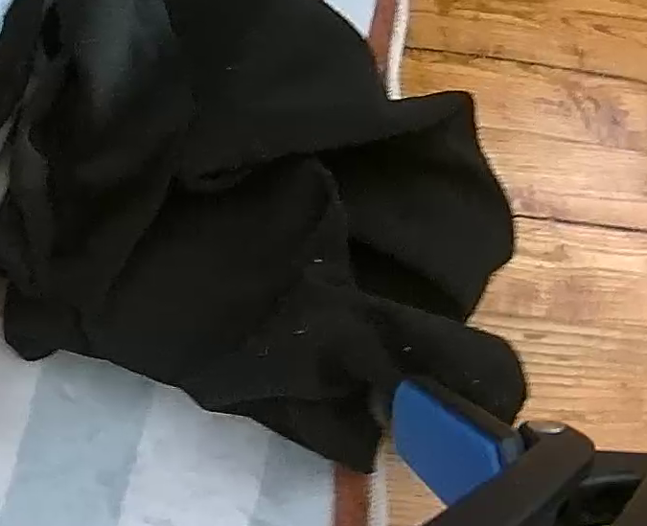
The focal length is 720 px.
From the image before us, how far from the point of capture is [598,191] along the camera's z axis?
44.9cm

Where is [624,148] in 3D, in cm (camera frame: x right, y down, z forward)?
(21.4, -7.7, 46.8)

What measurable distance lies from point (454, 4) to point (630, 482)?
0.484 m

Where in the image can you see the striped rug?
[150, 487]

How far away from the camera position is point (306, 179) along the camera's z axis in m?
0.297

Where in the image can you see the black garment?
[227,161]

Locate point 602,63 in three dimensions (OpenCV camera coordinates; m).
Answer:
(0.218, -0.147, 0.505)

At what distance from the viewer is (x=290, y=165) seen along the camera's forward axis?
0.299 meters

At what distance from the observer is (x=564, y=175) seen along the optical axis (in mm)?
451

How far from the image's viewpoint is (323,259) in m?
0.296

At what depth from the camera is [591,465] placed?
0.097 m

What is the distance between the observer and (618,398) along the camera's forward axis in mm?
383

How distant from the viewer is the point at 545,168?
17.84 inches

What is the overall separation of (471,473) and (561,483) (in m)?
0.026
